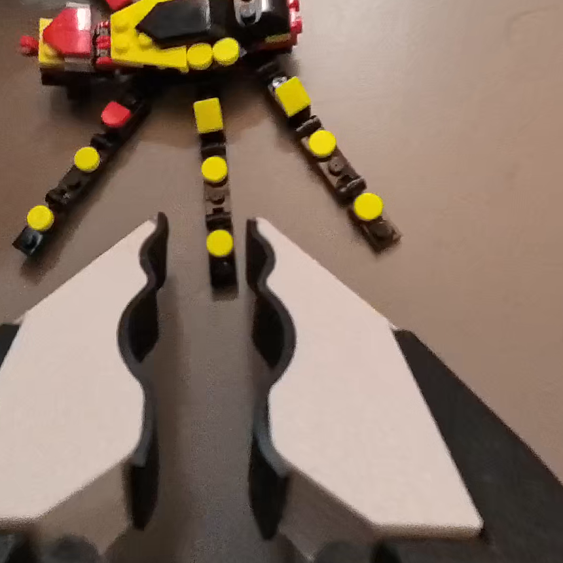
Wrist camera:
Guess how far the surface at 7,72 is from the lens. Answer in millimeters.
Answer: Approx. 181 mm
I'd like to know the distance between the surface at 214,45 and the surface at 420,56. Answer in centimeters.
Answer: Approx. 6.7 cm
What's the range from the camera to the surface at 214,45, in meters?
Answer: Approx. 0.157 m
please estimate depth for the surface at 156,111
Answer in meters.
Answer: Approx. 0.175 m
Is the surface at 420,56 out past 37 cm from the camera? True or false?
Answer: False
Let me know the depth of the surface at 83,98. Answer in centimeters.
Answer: Approx. 17.7 cm
